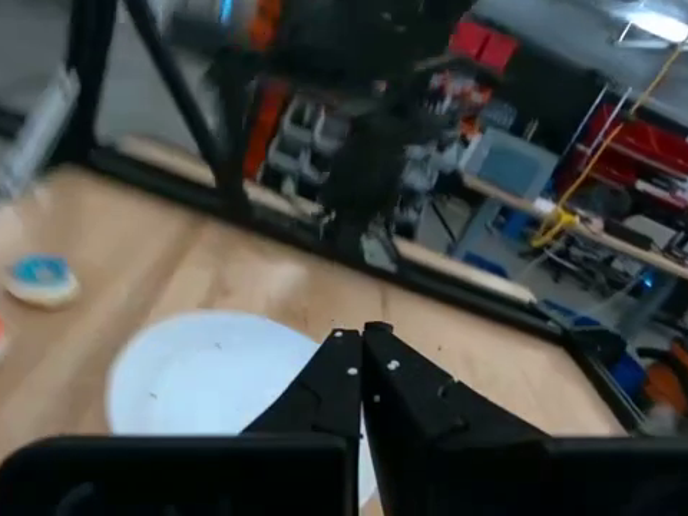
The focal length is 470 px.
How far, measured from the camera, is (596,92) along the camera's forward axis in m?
3.469

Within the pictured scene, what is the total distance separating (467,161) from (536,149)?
0.932 feet

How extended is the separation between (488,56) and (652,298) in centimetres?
168.2

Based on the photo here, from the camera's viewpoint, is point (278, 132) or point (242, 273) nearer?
point (242, 273)

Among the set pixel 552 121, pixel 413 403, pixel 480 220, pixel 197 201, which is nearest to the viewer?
pixel 413 403

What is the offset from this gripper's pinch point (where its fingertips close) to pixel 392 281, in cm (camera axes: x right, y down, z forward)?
(5.9, 1.3, 51.3)

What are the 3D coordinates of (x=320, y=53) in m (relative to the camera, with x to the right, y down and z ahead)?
(-0.014, -0.118, 0.267)

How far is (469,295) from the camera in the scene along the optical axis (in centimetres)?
65.8

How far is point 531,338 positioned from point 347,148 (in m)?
0.364

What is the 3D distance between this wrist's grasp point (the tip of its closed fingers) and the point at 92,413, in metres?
0.250

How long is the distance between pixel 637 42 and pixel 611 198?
1.683 meters

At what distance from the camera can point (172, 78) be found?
501 millimetres

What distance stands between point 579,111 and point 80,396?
3.921 meters

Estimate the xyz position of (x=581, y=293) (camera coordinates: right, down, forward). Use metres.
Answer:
(1.767, 0.264, 3.553)

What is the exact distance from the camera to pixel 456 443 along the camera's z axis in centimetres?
5.4

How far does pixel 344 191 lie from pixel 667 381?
246.6 centimetres

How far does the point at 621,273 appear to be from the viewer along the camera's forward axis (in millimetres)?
3613

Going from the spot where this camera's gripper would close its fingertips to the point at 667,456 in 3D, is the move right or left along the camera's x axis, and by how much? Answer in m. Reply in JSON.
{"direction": "right", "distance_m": 0.020}

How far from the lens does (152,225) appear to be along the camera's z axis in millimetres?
505

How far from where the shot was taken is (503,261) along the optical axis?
341.1cm

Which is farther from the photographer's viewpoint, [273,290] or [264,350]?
[273,290]

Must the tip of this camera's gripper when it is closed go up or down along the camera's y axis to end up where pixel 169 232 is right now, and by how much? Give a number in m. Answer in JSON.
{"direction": "up", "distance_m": 0.047}

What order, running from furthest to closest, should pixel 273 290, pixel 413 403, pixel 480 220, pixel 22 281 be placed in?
pixel 480 220, pixel 273 290, pixel 22 281, pixel 413 403

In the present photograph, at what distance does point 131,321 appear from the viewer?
365 millimetres

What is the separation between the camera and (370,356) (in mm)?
84

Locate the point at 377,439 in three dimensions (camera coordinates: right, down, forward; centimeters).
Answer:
(0.6, 3.3, 8.3)

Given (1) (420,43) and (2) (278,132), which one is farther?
(2) (278,132)
